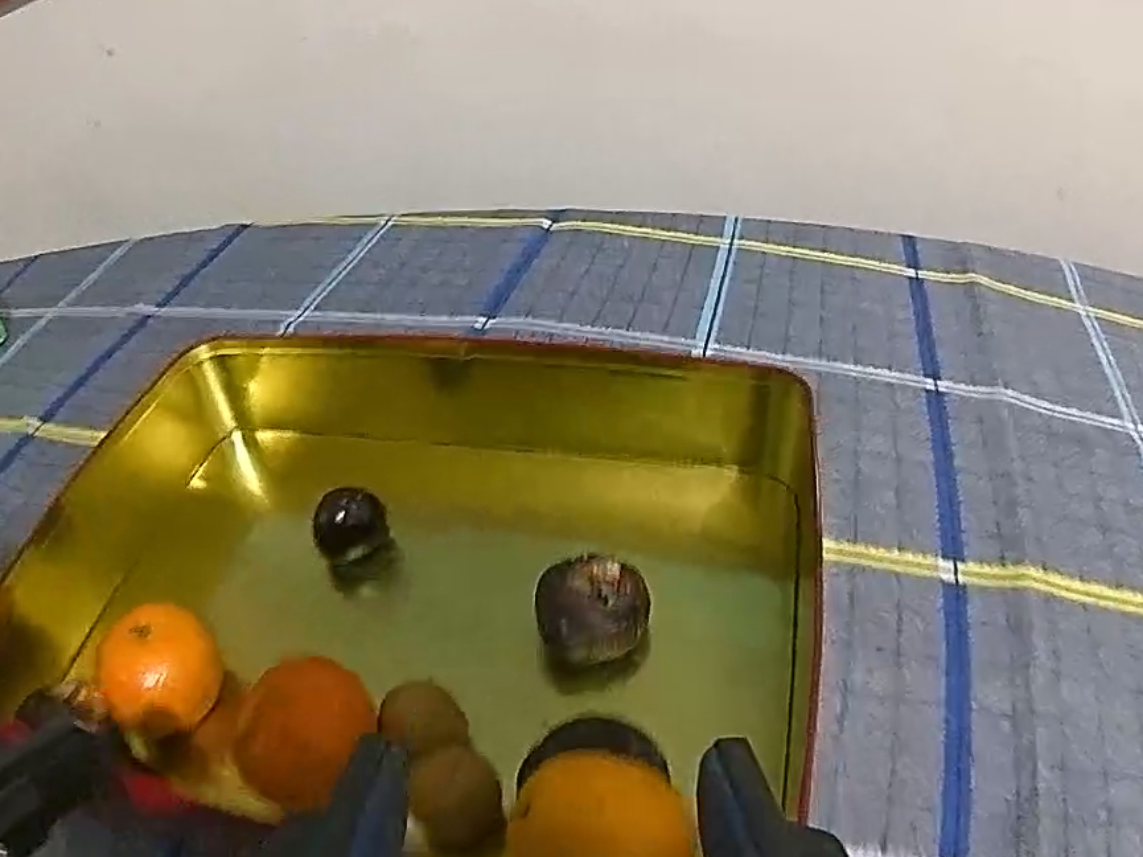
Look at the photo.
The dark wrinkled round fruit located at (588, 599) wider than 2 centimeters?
yes
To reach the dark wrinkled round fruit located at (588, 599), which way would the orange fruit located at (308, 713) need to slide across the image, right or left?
right
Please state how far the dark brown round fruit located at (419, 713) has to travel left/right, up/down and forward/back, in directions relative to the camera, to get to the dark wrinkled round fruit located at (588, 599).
right 4.5 centimeters, up 2.8 centimeters and forward 2.5 centimeters
